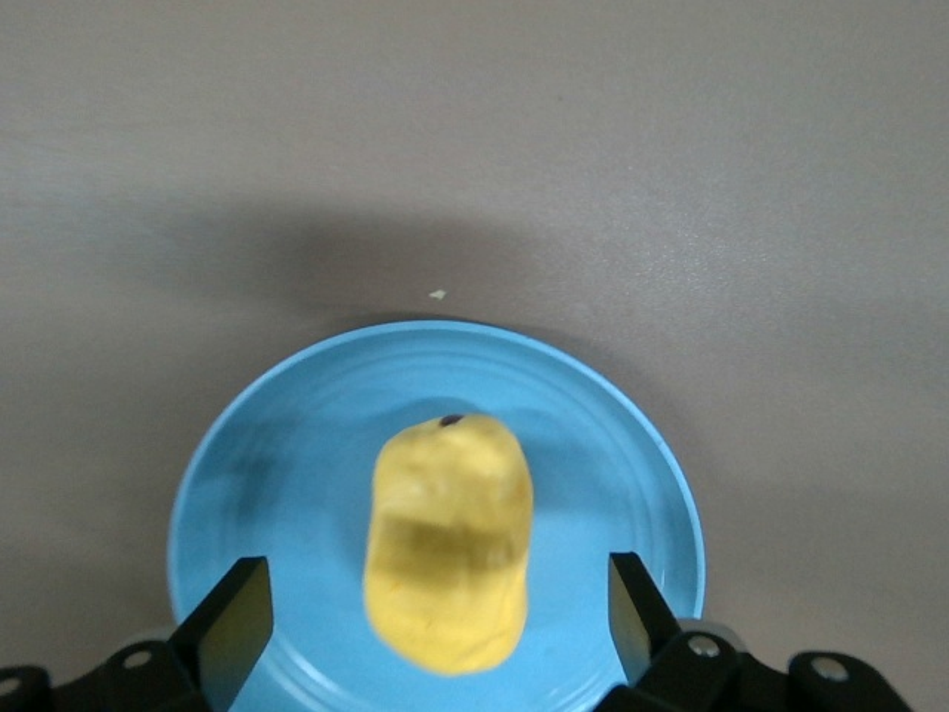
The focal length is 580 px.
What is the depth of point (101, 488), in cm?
23.4
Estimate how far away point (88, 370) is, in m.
0.225
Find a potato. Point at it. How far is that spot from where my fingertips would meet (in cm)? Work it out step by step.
Where the fingertips would meet: at (440, 567), depth ≈ 16.4 cm
Potato: at (450, 542), depth ≈ 19.0 cm
Forward = object depth - fingertip depth = 19.0 - 16.4 = 2.6 cm
Right of the fingertips ≈ 0.1 cm
Down from the fingertips ≈ 0.1 cm
Distance = sqrt(forward^2 + right^2 + down^2) = sqrt(2.6^2 + 0.1^2 + 0.1^2) = 2.6 cm
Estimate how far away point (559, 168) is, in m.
0.207
